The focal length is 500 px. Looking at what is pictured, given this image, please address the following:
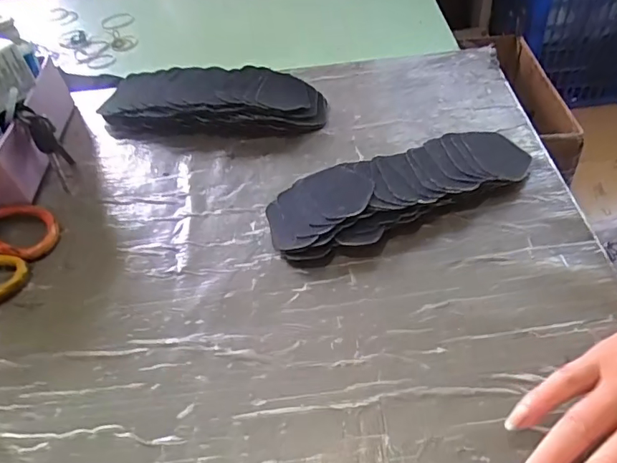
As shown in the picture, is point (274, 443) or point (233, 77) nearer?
point (274, 443)

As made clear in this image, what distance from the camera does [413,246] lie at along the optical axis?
0.39m

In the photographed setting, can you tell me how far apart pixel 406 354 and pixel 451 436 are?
0.189 feet

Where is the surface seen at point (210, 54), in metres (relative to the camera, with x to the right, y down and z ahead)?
(-0.218, -0.394, 1.140)

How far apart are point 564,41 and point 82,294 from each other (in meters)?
1.88

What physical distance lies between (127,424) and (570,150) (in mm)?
644

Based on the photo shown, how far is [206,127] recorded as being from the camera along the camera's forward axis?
489 mm

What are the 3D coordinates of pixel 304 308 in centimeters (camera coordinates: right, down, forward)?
(-0.3, 5.5, 35.9)

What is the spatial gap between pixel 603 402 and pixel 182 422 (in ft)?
0.78

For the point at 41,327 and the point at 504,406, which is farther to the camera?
the point at 41,327

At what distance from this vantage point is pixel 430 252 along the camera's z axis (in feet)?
1.24

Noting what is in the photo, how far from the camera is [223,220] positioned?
16.73 inches

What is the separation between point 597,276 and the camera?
34.1cm

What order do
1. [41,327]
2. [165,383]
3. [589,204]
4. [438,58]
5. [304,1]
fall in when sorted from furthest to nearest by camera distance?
1. [589,204]
2. [304,1]
3. [438,58]
4. [41,327]
5. [165,383]

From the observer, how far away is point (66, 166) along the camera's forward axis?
480 mm

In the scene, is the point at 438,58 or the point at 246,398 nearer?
the point at 246,398

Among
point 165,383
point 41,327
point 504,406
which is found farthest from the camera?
point 41,327

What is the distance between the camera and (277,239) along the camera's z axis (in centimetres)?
39.3

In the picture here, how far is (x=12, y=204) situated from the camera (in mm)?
442

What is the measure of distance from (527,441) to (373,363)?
9.9 cm

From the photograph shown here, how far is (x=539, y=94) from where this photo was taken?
827 mm

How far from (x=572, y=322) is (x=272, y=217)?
233mm

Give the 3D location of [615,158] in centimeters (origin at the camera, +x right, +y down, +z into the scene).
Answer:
(104.6, -24.7, 166.0)
